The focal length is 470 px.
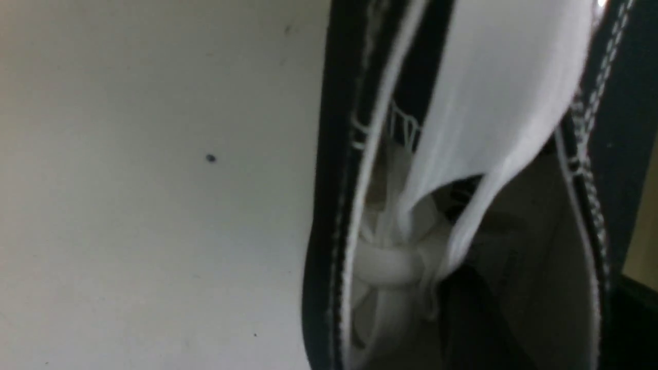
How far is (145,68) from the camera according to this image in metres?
0.14

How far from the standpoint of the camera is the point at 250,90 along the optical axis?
0.14 m

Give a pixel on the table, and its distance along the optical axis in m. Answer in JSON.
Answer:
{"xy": [154, 206], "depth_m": 0.151}

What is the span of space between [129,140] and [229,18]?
0.160 ft

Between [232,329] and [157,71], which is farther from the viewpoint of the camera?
[232,329]

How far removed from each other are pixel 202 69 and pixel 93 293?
0.08 metres

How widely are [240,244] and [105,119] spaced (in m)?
0.06

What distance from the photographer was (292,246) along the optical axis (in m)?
0.16

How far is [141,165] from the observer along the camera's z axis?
0.15 metres

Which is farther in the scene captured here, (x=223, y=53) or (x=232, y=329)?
(x=232, y=329)

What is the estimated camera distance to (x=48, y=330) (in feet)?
0.52

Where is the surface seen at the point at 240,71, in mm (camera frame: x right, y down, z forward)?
(-30, -37, 142)

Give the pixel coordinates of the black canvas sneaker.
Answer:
(347, 206)

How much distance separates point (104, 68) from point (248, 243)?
69 mm

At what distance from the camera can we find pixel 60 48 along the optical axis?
0.451ft

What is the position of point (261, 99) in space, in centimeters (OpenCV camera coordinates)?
(-2.4, -2.9, 14.4)

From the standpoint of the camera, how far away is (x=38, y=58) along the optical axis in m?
0.14

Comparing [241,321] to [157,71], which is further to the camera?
[241,321]

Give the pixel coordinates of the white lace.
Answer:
[494, 113]

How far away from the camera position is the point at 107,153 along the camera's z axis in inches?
5.75
